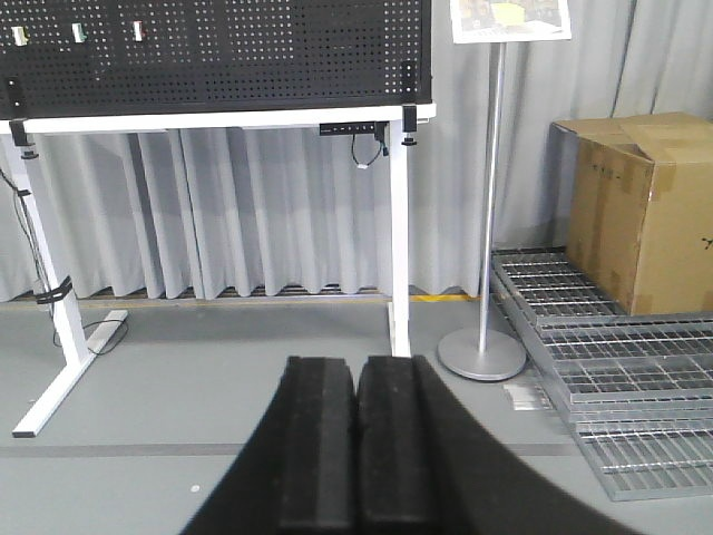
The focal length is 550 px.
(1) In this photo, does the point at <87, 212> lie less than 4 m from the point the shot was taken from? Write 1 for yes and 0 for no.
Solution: 1
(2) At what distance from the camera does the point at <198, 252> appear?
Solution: I'd say 2.16 m.
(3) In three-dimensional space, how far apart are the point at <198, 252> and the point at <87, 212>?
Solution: ~0.46 m
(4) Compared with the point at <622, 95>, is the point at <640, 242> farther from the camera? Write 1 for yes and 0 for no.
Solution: 0
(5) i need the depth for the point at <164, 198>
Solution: 2.09 m from the camera.
